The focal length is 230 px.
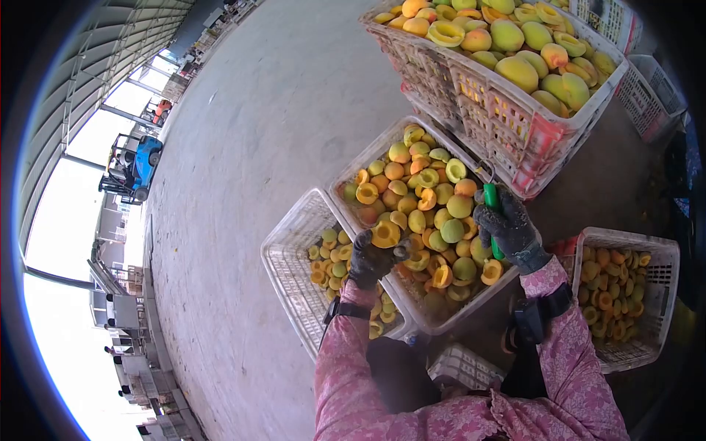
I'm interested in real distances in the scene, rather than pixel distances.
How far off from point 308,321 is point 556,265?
734mm

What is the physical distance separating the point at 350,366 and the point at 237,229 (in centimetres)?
137.5

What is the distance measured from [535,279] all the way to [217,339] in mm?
2027

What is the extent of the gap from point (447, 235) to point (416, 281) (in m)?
0.159

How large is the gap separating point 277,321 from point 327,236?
1.953 ft

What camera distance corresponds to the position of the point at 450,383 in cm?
44.1

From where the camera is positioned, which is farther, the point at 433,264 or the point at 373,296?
the point at 433,264

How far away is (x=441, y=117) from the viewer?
1.794 ft

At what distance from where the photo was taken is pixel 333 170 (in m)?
1.102

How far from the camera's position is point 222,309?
1.391m

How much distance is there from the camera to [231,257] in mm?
1387

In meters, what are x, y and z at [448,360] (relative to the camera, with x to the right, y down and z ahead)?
(0.257, 0.405, 0.567)

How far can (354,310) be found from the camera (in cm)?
41.1

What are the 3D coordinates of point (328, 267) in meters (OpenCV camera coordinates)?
(-0.148, 0.164, 0.929)

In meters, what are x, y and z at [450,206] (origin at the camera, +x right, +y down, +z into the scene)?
(0.223, -0.055, 0.548)

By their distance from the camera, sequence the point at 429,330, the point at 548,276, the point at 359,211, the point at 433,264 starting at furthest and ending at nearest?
the point at 359,211 > the point at 433,264 > the point at 429,330 > the point at 548,276

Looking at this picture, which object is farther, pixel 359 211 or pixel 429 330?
pixel 359 211

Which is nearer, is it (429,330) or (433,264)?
(429,330)

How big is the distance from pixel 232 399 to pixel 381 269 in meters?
1.963

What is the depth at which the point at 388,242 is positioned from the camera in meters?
0.435

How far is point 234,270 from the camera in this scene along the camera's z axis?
1.370m

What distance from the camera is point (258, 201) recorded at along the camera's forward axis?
1330 millimetres

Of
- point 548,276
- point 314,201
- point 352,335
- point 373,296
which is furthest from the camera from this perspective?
point 314,201
